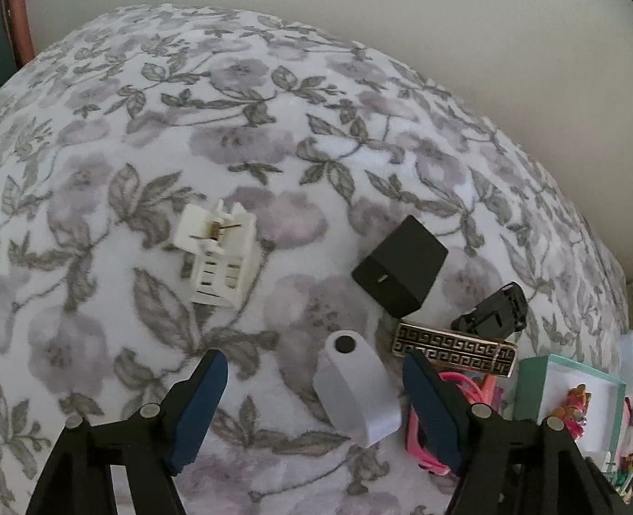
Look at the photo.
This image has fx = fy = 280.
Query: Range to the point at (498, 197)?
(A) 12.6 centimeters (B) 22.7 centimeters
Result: (B)
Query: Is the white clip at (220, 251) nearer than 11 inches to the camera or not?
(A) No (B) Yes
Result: (B)
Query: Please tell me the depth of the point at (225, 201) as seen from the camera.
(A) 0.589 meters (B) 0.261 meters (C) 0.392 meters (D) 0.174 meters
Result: (D)
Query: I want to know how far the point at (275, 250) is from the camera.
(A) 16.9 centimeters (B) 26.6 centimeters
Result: (A)
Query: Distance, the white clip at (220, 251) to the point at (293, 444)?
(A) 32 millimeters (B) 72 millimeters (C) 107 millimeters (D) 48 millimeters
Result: (C)
